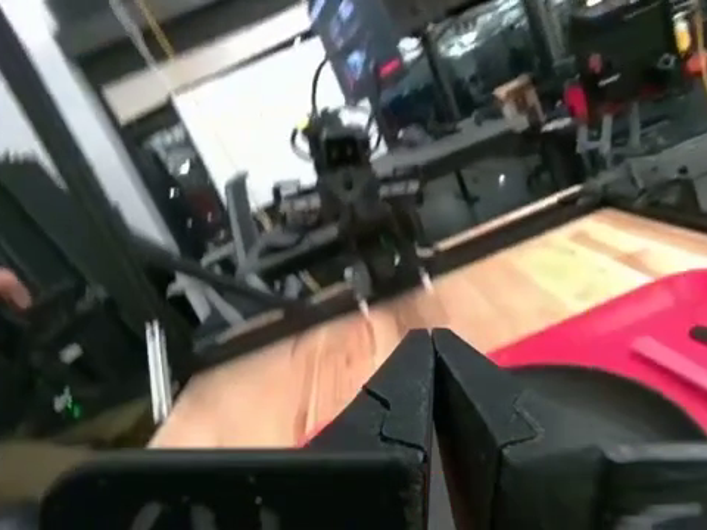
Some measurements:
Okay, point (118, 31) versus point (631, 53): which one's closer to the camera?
point (631, 53)
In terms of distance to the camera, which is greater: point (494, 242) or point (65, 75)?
point (65, 75)
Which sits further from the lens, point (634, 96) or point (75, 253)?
point (75, 253)
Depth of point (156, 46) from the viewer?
3.56 meters
